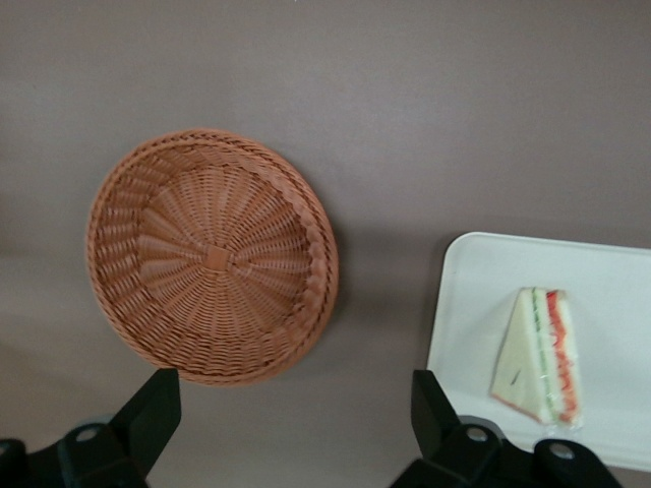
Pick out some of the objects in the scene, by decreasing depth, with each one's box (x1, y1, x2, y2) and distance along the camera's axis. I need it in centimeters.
round wicker basket: [86, 129, 339, 385]; 47.7 cm
white tray: [428, 233, 651, 471]; 44.1 cm

